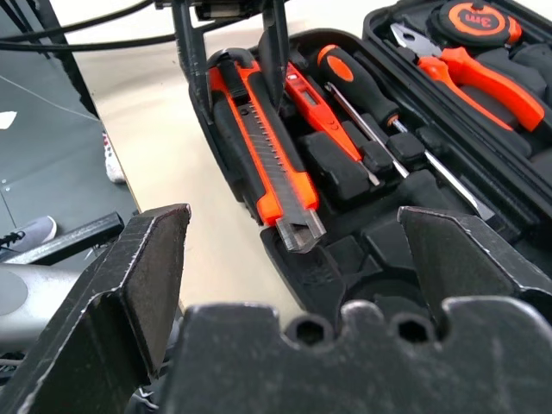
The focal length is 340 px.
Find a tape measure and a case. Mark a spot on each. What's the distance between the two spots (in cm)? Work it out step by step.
Tape measure: at (472, 23), depth ~ 27.3 cm
Case: at (360, 260), depth ~ 18.2 cm
Difference in the image plane ~ 21.0 cm
Depth difference = 27.3 - 18.2 = 9.1 cm
Straight-line distance = sqrt(difference in the image plane**2 + depth difference**2) = sqrt(21.0**2 + 9.1**2) = 22.9 cm
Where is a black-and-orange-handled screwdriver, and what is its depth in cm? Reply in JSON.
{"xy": [311, 103], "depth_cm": 23.4}
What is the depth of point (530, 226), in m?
0.185
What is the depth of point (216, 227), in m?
0.206
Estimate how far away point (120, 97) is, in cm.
27.1
